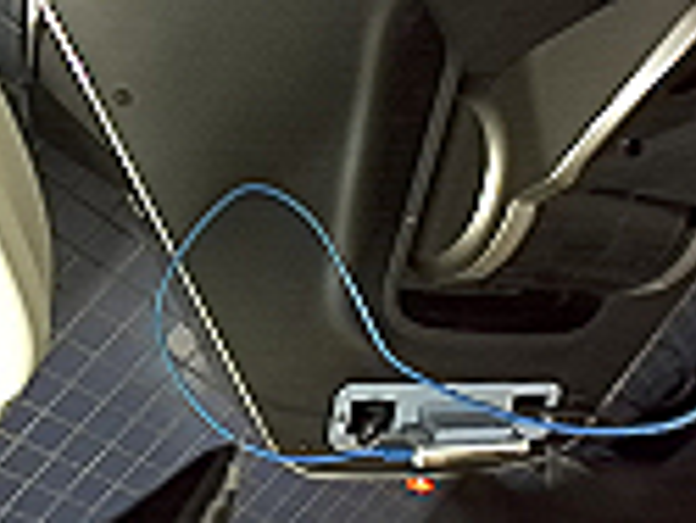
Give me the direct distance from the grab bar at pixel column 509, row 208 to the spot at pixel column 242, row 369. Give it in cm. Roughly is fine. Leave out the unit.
20
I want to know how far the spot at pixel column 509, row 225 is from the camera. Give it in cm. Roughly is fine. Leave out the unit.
28
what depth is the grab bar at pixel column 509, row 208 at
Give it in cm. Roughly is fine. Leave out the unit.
28
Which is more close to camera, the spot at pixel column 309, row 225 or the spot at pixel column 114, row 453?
spot at pixel column 309, row 225
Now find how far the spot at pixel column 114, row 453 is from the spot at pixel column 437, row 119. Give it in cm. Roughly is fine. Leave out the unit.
64
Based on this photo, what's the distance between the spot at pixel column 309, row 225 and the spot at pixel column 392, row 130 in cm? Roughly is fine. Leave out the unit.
8
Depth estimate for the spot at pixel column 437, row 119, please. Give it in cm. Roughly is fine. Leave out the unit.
31
